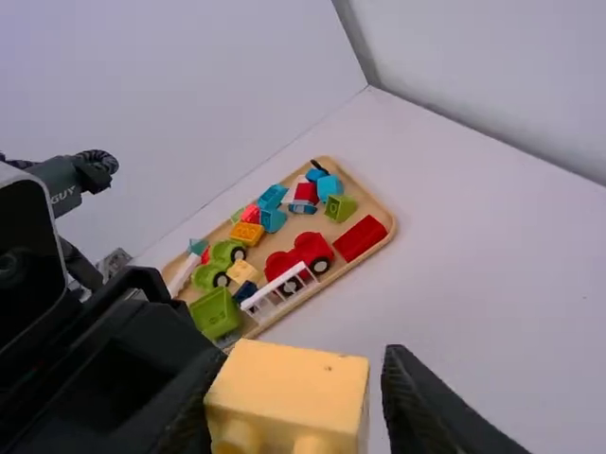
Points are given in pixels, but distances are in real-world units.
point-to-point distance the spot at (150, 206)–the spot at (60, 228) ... 7 inches
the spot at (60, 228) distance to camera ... 28 inches
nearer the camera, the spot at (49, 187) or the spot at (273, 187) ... the spot at (49, 187)
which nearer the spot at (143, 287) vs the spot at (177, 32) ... the spot at (143, 287)
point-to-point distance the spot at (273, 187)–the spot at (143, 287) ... 20 inches
